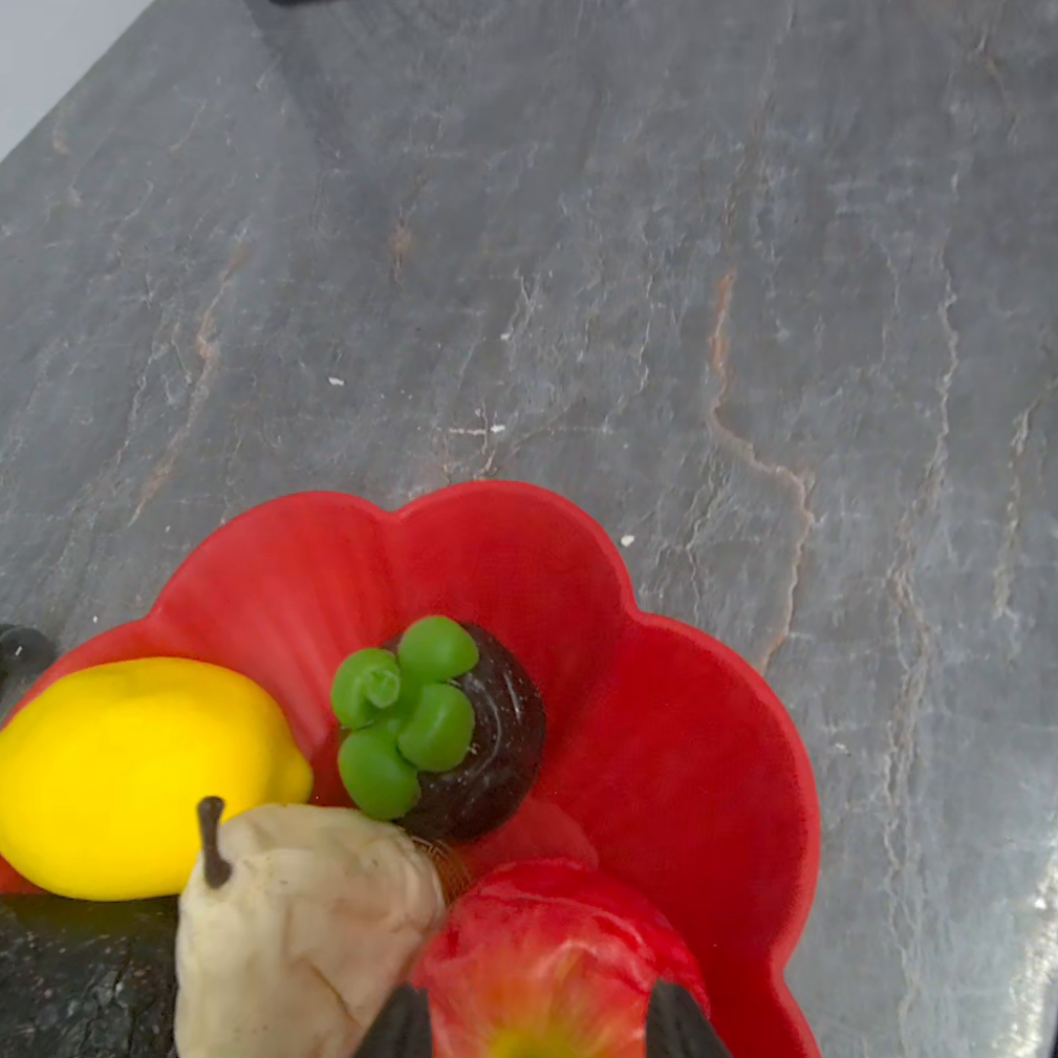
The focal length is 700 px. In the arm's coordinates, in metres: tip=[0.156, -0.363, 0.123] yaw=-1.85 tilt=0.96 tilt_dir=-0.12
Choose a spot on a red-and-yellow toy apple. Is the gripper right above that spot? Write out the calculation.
Red-and-yellow toy apple: at (553, 931)
Spot straight below the gripper: (583, 1003)
Gap right in the picture ≈ -0.005 m
Gap up in the picture ≈ 0.011 m
Picture right, in the arm's axes = (cos(yaw), sin(yaw)) = (cos(-1.85), sin(-1.85)) = (-0.276, -0.961)
Picture up, in the arm's axes = (-sin(yaw), cos(yaw)) = (0.961, -0.276)
Move = gap right · picture right + gap up · picture up = -0.005 · (-0.276, -0.961) + 0.011 · (0.961, -0.276) = (0.012, 0.002) m
New position = tip + move = (0.156, -0.363) + (0.012, 0.002) = (0.168, -0.361) m
Length of the move = √(0.012² + 0.002²) = 0.012 m
Lined up (within 0.02 m)? 0.012 < 0.02, so yes
